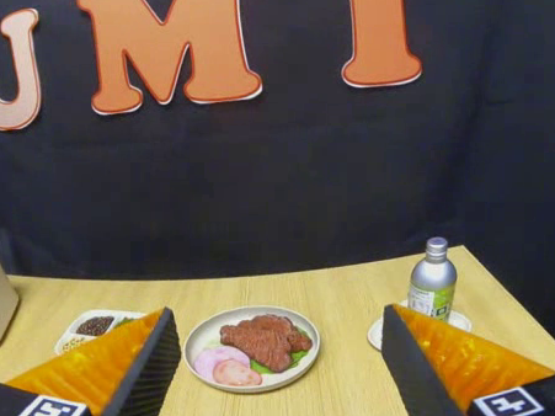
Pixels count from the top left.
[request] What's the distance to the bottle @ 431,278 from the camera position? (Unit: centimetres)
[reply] approx. 44.8 centimetres
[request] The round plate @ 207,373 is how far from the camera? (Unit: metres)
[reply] approx. 0.516 metres
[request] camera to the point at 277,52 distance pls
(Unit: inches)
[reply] approx. 27.4 inches
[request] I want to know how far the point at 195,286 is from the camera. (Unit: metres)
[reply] approx. 0.775 metres
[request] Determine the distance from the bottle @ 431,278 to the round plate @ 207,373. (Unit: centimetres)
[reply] approx. 33.0 centimetres
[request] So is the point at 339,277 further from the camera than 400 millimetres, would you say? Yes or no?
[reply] yes
